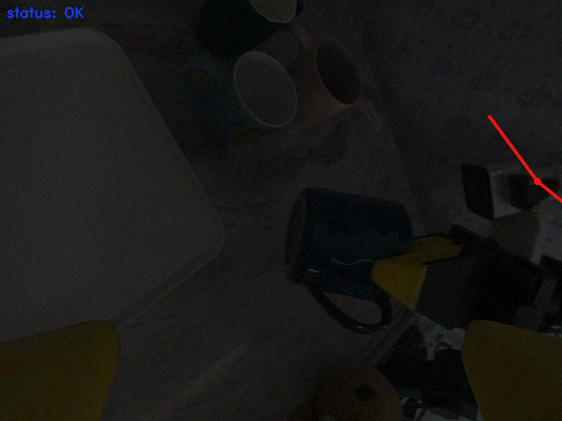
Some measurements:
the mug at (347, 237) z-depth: 25.8 cm
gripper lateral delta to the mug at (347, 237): 4.3 cm right
